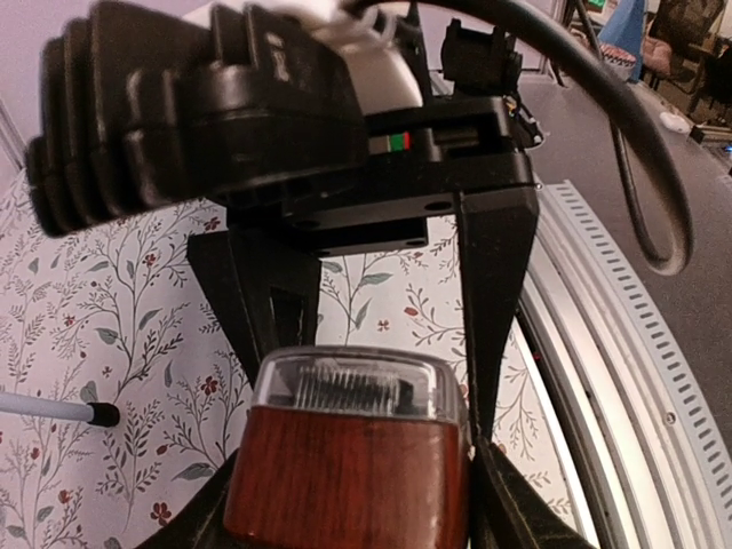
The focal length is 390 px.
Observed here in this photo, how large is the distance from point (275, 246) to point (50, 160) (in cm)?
10.3

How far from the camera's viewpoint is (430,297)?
31.7cm

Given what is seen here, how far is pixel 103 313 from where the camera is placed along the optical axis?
0.315 metres

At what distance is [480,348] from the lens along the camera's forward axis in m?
0.100

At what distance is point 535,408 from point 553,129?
410 mm

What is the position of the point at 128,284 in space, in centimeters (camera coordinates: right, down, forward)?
(-23.0, 1.4, 33.7)

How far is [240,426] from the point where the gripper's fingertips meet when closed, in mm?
190

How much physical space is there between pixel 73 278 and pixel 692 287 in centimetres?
65.8

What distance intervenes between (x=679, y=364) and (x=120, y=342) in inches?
19.39

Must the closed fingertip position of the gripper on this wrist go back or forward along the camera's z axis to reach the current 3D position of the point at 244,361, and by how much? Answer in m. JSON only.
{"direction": "forward", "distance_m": 0.027}

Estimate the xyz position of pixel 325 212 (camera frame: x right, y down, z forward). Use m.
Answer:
(-0.010, -0.016, 0.109)

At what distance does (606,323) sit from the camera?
28.9 centimetres

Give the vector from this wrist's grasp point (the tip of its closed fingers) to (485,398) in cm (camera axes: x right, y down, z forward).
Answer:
(3.5, -1.5, 1.1)

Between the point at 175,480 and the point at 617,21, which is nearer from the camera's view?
the point at 175,480

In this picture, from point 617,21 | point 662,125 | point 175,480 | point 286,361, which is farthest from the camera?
point 617,21

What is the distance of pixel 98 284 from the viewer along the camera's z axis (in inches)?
13.33

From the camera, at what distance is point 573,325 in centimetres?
29.1

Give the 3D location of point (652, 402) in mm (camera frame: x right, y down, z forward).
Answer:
(231, 105, 239)

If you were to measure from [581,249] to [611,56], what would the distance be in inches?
18.62

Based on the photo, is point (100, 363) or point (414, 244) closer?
point (414, 244)

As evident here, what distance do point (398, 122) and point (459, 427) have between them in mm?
77

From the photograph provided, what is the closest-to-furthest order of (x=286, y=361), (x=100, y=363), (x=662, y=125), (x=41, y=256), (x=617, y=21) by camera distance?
(x=286, y=361) < (x=100, y=363) < (x=41, y=256) < (x=662, y=125) < (x=617, y=21)

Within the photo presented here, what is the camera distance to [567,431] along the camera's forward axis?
246mm

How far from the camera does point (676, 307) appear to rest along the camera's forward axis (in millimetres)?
292

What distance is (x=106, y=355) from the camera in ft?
0.943

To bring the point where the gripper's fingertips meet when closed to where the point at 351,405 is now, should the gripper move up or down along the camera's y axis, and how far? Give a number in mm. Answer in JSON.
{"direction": "up", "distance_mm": 29}

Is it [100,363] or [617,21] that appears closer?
[100,363]
